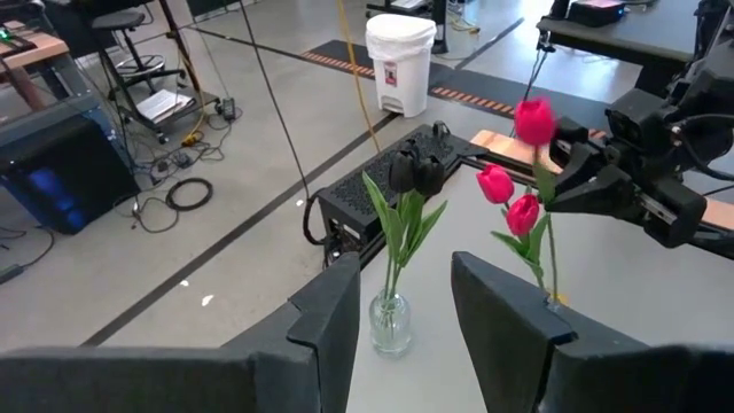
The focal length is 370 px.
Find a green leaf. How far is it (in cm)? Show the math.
Location: (544, 177)
Endpoints: (541, 163), (550, 201)
Apparent span = √((550 - 541)² + (201 - 163)²) = 39 px
Physical span ≈ 4.3 cm
Distance from the camera = focal length · physical span / apparent span = 370 · 4.3 / 39 = 40.8 cm
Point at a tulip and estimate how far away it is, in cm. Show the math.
Location: (496, 182)
Endpoints: (486, 167), (506, 202)
Apparent span = √((506 - 486)² + (202 - 167)²) = 40 px
Physical span ≈ 4.4 cm
Distance from the camera = focal length · physical span / apparent span = 370 · 4.4 / 40 = 40.7 cm
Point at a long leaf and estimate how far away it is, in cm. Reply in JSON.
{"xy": [429, 221], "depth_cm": 47.0}
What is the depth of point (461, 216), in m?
0.775
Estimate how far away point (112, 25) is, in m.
2.687
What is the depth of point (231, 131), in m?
2.822
